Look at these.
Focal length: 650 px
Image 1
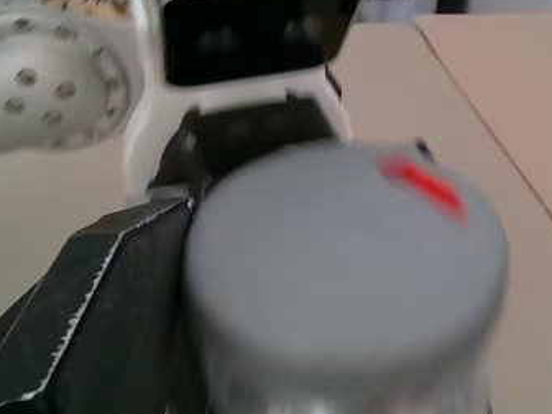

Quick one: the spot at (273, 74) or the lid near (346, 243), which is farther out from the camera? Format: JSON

{"estimate": "spot at (273, 74)"}

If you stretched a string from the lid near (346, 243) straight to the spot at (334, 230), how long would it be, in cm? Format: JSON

{"estimate_cm": 0.4}

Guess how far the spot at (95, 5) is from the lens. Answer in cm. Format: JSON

{"estimate_cm": 21.3}

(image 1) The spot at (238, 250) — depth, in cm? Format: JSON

{"estimate_cm": 9.4}

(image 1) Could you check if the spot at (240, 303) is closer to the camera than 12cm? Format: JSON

{"estimate": true}

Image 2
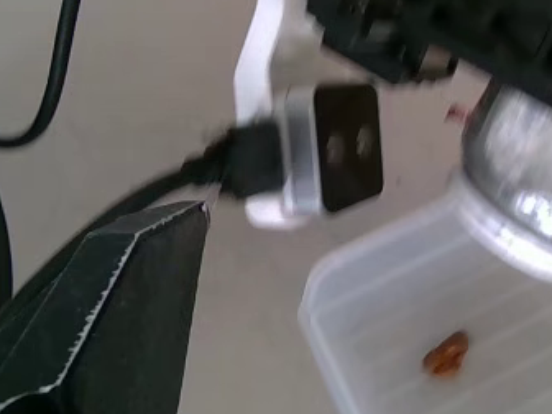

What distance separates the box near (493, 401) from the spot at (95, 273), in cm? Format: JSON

{"estimate_cm": 19.3}

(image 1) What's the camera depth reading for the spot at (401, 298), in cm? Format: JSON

{"estimate_cm": 8.5}

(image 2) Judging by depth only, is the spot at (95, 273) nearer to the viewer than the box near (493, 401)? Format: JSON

{"estimate": true}

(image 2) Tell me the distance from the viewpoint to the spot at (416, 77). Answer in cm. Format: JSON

{"estimate_cm": 16.6}

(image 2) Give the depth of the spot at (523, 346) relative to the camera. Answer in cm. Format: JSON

{"estimate_cm": 23.5}

